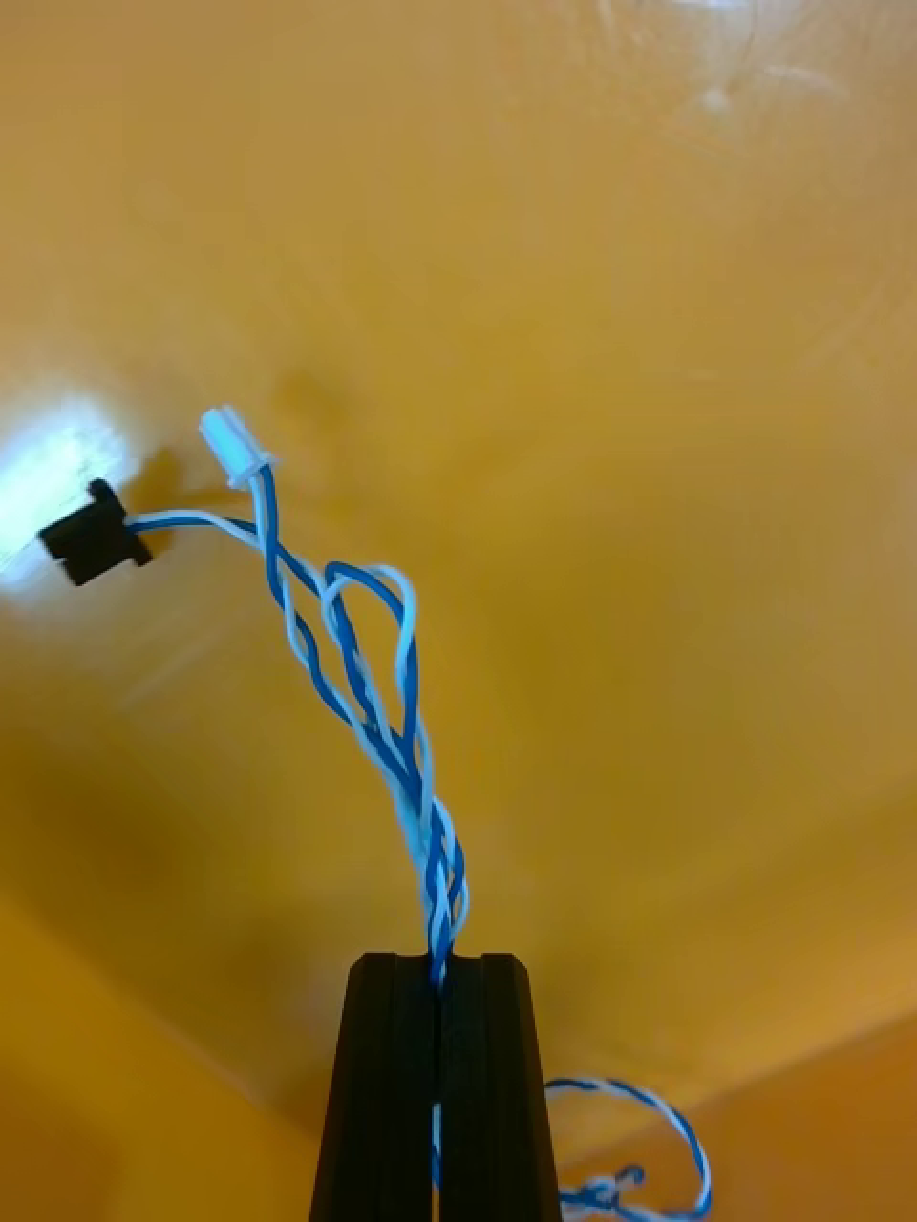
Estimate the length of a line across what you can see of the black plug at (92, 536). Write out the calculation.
True size ≈ 1.0 cm
Edges: (56, 558), (124, 519)
Size in pixels = √((124 - 56)² + (558 - 519)²) = 78 px
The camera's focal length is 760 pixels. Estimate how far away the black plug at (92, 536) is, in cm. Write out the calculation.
Depth = focal length · true size / size in pixels = 760 · 1.0 / 78 = 9.7 cm
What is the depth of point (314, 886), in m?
0.129
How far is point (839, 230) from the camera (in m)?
0.088
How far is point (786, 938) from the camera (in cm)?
13.3
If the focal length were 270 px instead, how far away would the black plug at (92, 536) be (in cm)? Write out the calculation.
Depth = focal length · true size / size in pixels = 270 · 1.0 / 78 = 3.5 cm
